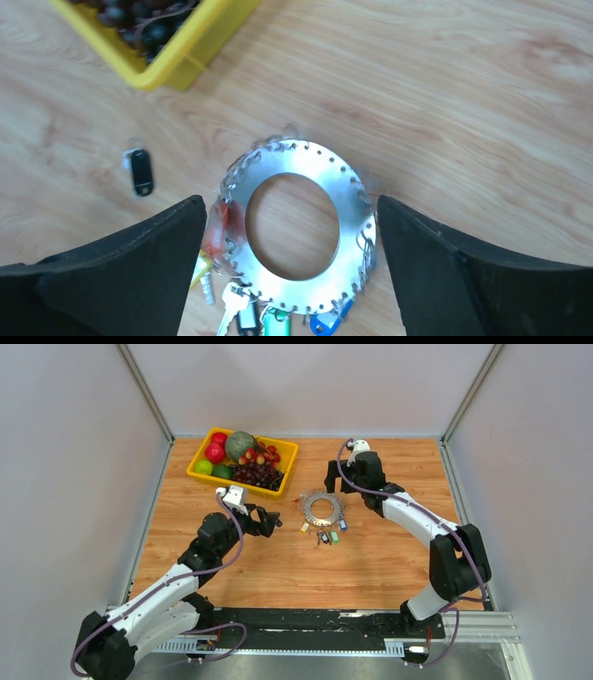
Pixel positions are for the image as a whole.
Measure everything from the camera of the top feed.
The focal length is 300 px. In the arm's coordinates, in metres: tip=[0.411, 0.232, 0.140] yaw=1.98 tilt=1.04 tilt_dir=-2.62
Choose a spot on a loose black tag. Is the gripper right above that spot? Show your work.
Loose black tag: pixel (142, 171)
Going straight down, the gripper lands at: (315, 206)
Offset right in the picture ≈ -0.177 m
Offset up in the picture ≈ 0.036 m
Picture right, in the arm's axes = (cos(yaw), sin(yaw)) = (cos(1.98), sin(1.98)) = (-0.398, 0.917)
Picture up, in the arm's axes = (-sin(yaw), cos(yaw)) = (-0.917, -0.398)
Move = offset right × picture right + offset up × picture up = -0.177 × (-0.398, 0.917) + 0.036 × (-0.917, -0.398) = (0.037, -0.177) m
Goal = tip + move = (0.411, 0.232) + (0.037, -0.177) = (0.448, 0.055) m
Length of the move = √(0.037² + (-0.177)²) = 0.181 m
Lined up (within 0.02 m)? 0.181 ≥ 0.02, so no
